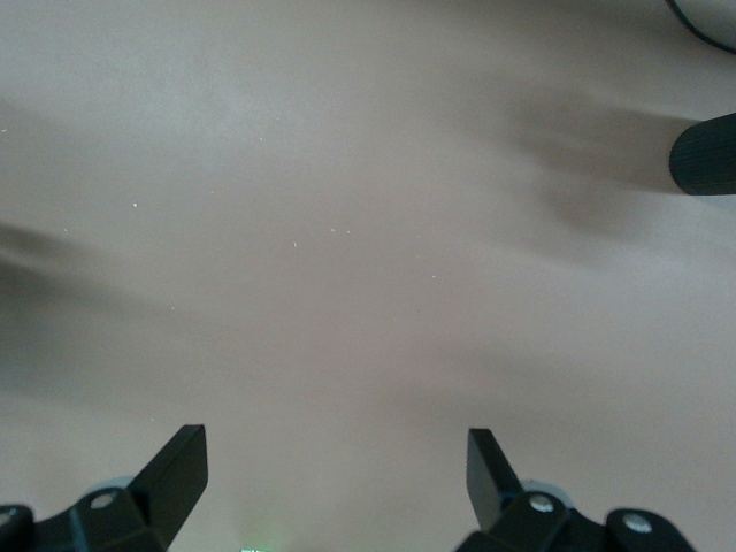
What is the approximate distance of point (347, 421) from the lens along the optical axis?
25.39 inches

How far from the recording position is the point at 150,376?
635mm

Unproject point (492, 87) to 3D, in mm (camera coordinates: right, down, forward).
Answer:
(157, -245, 571)

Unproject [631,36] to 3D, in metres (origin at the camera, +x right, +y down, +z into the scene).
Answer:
(0.332, -0.308, 0.561)

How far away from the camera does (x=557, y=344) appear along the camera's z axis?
0.62 meters

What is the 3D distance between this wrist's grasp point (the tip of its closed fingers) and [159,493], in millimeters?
66

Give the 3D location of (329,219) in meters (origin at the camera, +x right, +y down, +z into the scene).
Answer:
(-0.056, -0.079, 0.598)

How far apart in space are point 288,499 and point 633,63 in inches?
30.36

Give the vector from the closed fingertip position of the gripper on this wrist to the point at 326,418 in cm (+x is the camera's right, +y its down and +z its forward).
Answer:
(-5.4, 14.4, 48.1)

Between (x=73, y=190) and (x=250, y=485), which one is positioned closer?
(x=73, y=190)

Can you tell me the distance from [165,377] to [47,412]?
18.5 cm

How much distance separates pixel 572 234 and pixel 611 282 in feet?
0.29

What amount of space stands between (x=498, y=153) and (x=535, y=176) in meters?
0.06

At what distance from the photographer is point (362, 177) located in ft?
1.93

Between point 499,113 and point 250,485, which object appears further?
point 250,485

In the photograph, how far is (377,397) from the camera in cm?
63.9

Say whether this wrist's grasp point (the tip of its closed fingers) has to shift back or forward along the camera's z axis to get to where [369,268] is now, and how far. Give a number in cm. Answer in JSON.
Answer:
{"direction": "forward", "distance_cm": 44.5}

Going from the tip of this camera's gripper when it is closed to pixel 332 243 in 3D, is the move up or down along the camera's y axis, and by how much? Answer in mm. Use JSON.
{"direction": "up", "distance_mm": 107}

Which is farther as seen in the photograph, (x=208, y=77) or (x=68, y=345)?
(x=68, y=345)

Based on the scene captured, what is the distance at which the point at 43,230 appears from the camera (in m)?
0.60

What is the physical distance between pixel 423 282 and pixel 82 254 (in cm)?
47.1

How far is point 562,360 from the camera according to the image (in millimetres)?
629

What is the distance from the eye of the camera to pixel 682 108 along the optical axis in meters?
0.57

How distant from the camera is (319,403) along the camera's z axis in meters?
0.64

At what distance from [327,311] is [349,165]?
200 millimetres
